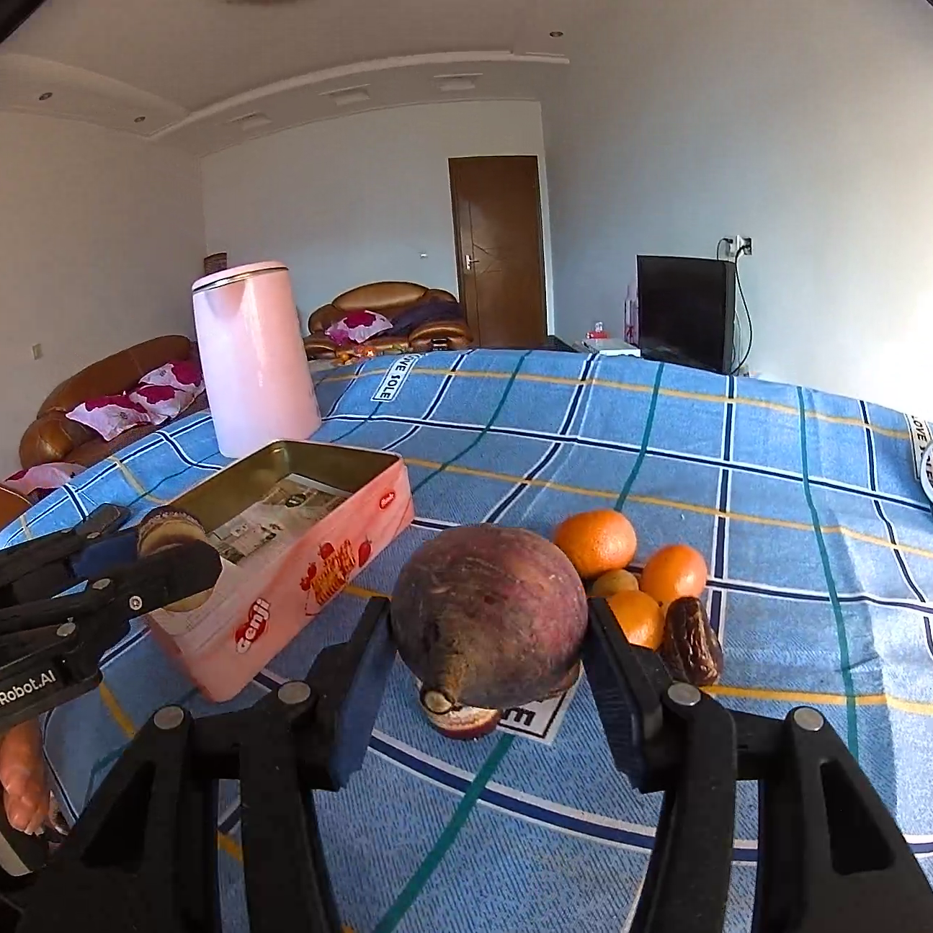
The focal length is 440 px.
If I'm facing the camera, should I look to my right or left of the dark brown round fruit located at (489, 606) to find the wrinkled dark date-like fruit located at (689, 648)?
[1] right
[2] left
[2]
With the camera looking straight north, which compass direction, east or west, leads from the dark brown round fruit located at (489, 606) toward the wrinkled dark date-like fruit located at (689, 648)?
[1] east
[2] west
[1]
